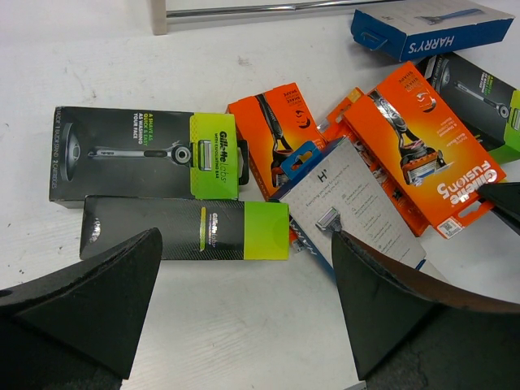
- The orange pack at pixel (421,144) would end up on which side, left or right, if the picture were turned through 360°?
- Right
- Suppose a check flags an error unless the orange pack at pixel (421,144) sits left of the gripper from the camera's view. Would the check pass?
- No
